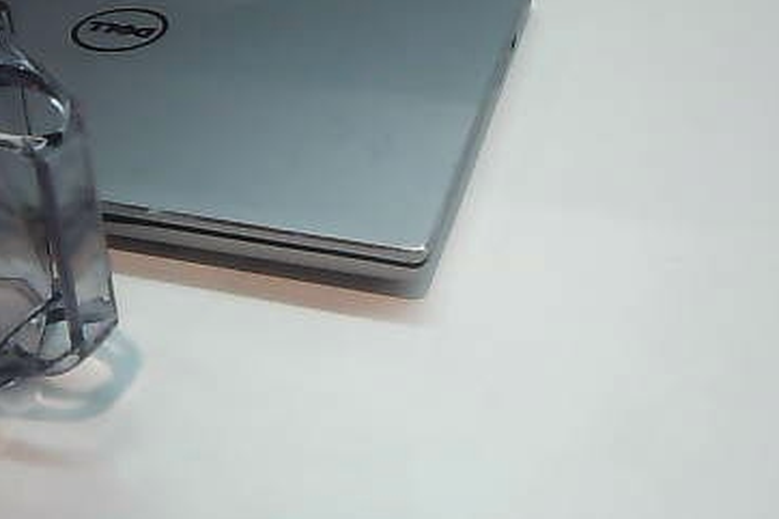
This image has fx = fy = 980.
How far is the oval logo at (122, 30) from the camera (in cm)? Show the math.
Actual size ≈ 3.9 cm
Opposite edges: (72, 30), (164, 30)
Size in pixels = 164 - 72 = 92 px
Distance = focal length * actual size / size in pixels = 980 * 3.9 / 92 = 41.5 cm
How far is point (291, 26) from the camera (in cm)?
41.6
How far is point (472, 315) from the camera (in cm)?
30.2
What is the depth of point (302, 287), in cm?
31.4
